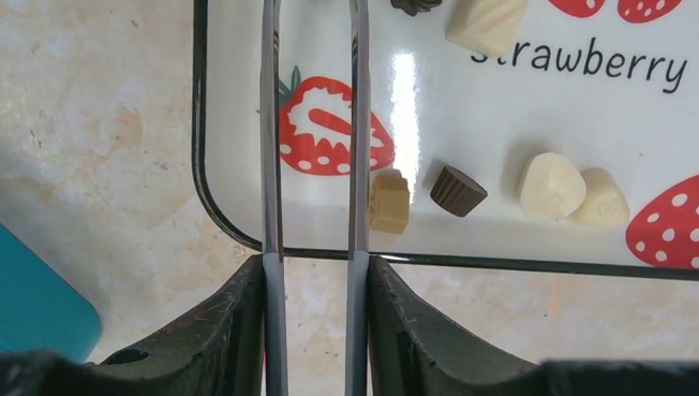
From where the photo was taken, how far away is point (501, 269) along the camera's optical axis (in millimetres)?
261

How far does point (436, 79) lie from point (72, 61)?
0.543 feet

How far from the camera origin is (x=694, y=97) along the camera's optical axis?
0.773ft

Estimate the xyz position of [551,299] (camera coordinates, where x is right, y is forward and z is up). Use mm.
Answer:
(116, 270, -59)

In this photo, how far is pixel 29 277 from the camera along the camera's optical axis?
216 mm

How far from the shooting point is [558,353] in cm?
28.4

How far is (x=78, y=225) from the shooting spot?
226 millimetres

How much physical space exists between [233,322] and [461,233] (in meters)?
0.174

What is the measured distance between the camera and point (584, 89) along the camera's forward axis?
0.749 ft

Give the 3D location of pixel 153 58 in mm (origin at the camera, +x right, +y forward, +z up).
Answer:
(-88, 204, 63)

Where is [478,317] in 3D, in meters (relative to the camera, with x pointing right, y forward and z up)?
(0.074, 0.269, -0.069)

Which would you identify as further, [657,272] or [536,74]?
[657,272]

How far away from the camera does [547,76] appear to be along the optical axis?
0.224 m

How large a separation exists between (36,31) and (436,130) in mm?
185

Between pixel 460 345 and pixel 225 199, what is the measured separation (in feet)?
0.548

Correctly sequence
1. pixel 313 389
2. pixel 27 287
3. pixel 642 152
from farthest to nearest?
1. pixel 313 389
2. pixel 642 152
3. pixel 27 287

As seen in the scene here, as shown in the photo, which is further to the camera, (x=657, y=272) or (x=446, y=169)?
(x=657, y=272)

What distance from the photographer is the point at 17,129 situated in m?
0.207

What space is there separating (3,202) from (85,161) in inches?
1.84

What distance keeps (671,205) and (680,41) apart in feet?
0.279

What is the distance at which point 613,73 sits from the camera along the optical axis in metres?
0.227

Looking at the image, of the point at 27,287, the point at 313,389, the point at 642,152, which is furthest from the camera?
the point at 313,389
